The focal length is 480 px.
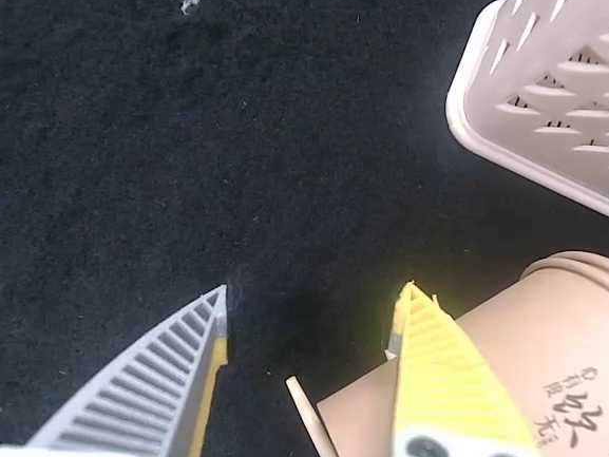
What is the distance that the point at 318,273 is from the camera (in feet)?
0.581

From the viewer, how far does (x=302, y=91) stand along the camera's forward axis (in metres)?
0.187

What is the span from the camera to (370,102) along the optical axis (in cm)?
19.1

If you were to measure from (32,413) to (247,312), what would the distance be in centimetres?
7.7

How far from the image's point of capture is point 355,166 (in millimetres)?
186

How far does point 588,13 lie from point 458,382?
102 mm

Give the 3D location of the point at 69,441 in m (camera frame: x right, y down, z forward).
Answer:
(-0.037, 0.034, 0.074)

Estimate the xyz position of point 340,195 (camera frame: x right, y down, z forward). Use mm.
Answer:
(14, -12, 183)

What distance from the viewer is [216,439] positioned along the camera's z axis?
16.3 cm

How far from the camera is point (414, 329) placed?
11.2 centimetres

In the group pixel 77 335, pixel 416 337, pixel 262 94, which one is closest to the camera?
pixel 416 337

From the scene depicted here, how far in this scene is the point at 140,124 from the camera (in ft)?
0.569

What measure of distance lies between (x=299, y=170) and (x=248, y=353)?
0.070m

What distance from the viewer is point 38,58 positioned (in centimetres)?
17.0

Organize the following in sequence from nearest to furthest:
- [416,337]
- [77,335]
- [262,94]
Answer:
[416,337], [77,335], [262,94]

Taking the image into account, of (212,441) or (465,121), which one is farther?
(465,121)

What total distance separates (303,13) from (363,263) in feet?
0.333

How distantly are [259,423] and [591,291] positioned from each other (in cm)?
11.0

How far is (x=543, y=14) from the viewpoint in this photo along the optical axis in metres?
0.152

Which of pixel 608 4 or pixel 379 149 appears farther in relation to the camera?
pixel 379 149

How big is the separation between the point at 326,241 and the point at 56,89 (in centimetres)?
11.2

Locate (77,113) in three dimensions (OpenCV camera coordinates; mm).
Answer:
(-81, -41, 170)
